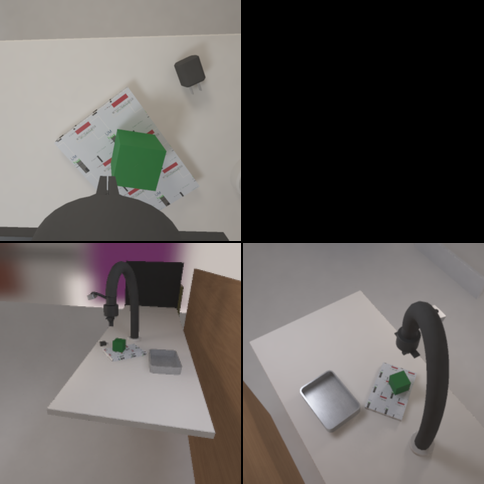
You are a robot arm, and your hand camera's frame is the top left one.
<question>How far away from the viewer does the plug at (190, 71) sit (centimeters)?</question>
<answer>About 28.0 centimeters.</answer>
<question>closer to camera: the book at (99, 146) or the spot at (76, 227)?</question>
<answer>The spot at (76, 227).</answer>
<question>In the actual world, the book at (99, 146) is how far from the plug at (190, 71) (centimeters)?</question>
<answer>About 17.3 centimeters.</answer>
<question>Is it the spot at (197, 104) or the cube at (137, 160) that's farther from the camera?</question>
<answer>The spot at (197, 104).</answer>
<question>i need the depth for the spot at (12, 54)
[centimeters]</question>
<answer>About 27.7 centimeters.</answer>
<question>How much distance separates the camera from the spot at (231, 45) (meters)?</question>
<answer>About 0.300 meters.</answer>
